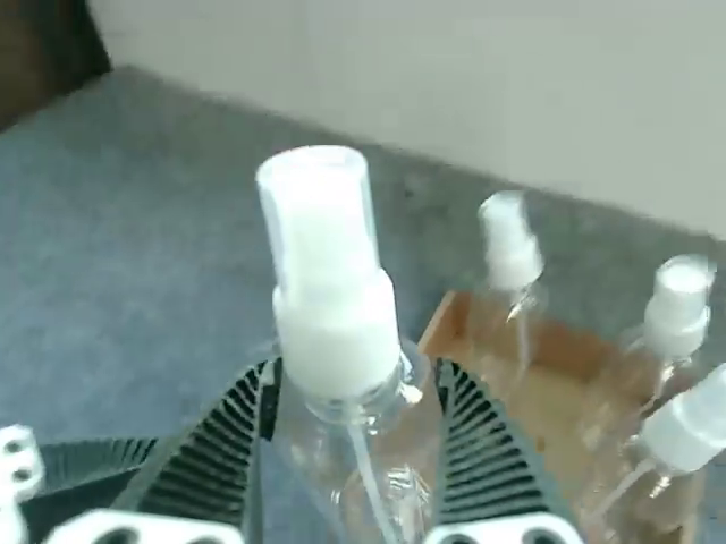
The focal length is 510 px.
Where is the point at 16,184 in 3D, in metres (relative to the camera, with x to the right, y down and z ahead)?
(-0.359, -0.089, 0.512)

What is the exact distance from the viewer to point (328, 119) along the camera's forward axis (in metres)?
0.542

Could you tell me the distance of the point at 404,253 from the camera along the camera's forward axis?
1.367 feet

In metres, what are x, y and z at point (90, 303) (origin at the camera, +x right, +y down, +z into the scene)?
(-0.223, 0.024, 0.401)

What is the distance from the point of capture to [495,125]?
1.456ft

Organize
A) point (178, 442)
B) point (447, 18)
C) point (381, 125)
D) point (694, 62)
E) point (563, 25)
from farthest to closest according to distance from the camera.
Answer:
1. point (381, 125)
2. point (447, 18)
3. point (563, 25)
4. point (694, 62)
5. point (178, 442)

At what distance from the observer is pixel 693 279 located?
196 mm

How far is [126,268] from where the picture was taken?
424 mm

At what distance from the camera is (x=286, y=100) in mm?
556

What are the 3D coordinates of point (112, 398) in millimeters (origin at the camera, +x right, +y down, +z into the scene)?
(-176, 84, 344)

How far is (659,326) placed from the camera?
0.218 m

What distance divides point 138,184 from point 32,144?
0.166m

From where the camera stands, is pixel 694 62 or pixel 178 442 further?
pixel 694 62

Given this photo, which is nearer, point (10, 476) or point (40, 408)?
point (10, 476)

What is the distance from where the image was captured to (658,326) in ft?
0.717

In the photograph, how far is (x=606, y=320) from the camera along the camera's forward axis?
0.362 meters

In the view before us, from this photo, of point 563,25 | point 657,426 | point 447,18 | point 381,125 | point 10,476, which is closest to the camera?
point 10,476

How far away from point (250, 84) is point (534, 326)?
1.442 feet

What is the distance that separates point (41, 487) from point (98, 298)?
28.5 centimetres

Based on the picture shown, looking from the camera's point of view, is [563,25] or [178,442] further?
[563,25]

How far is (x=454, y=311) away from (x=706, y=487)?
0.171m

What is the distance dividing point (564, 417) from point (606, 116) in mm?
230

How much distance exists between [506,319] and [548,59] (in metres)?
0.228
